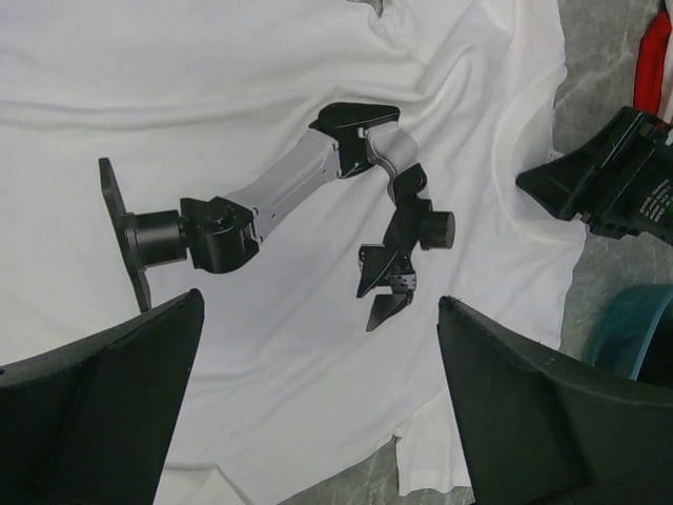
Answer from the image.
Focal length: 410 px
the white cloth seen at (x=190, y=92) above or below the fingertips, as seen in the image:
above
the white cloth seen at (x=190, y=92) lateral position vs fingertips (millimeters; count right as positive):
-101
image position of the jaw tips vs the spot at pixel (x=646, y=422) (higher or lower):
higher
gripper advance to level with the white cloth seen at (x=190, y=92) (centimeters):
19.7
